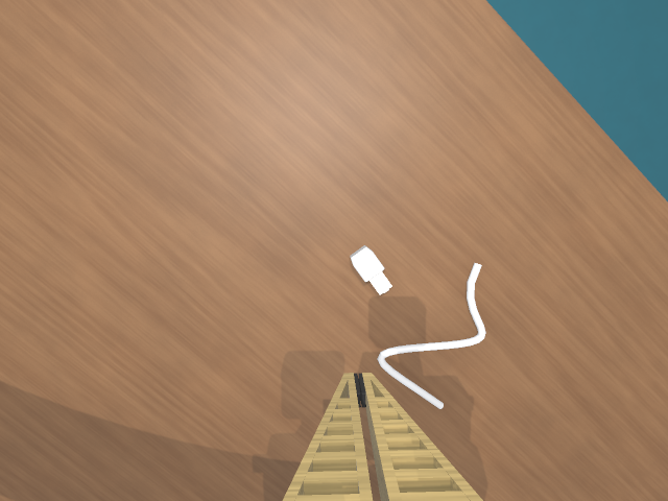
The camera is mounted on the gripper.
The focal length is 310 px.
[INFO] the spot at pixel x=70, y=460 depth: 10.4 inches
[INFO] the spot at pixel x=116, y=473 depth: 10.5 inches
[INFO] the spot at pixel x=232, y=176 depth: 9.2 inches
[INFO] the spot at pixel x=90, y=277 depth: 9.6 inches
